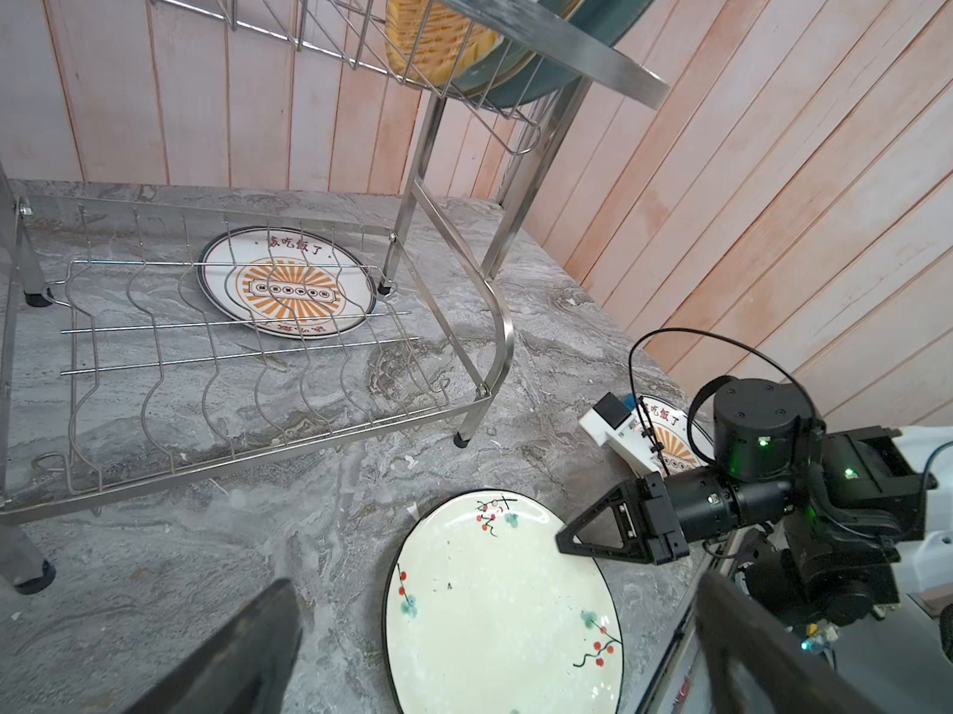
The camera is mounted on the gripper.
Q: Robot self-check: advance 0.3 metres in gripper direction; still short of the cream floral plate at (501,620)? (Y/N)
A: N
